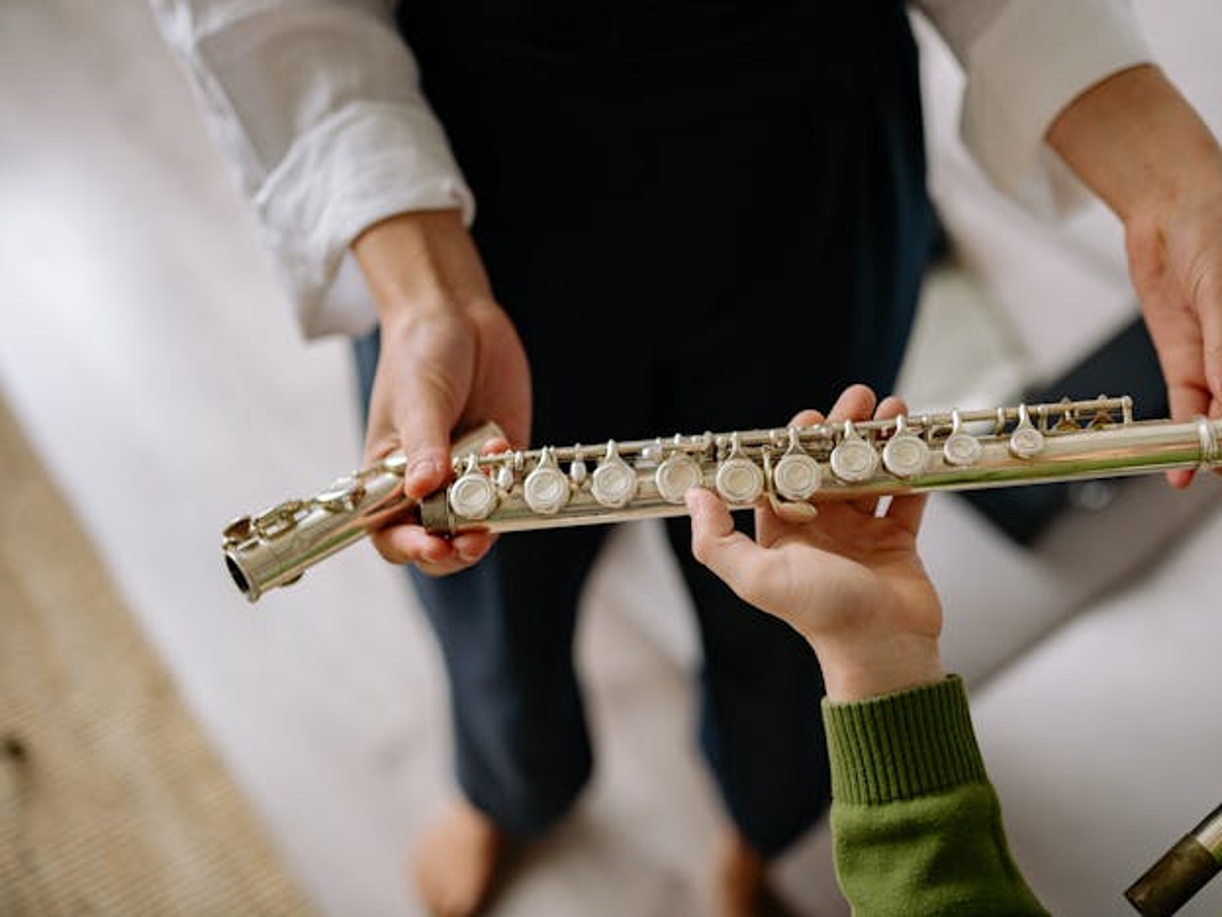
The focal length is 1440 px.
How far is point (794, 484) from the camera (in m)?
0.617
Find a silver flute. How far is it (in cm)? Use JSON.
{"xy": [749, 475], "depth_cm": 62.4}
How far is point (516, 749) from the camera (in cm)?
96.7
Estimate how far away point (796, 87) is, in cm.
69.6
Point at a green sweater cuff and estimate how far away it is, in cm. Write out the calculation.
Location: (901, 743)
Edges: (831, 759), (972, 729)
Apparent size = √((972 - 831)² + (759 - 729)²) = 144 px
Real size ≈ 5.8 cm
Distance = focal length × real size / apparent size = 1440 × 5.8 / 144 = 58.0 cm
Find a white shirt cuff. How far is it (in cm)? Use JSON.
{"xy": [1042, 81], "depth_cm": 69.9}
